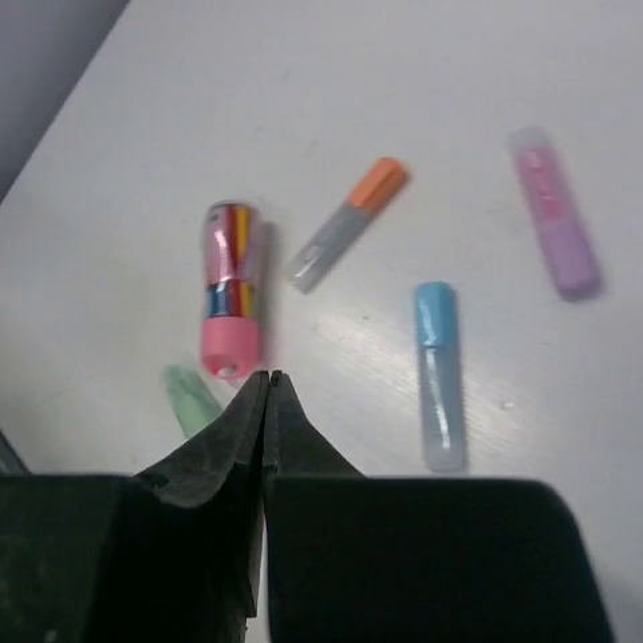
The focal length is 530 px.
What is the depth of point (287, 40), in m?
0.49
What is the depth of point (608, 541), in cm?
26.7
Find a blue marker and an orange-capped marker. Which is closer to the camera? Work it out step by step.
Blue marker: pixel (444, 432), depth ~ 31.6 cm
Orange-capped marker: pixel (387, 177), depth ~ 37.6 cm
Depths: 31.6 < 37.6
Closer: blue marker
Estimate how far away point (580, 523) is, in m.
0.28
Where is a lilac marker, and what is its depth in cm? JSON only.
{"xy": [568, 255], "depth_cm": 30.2}
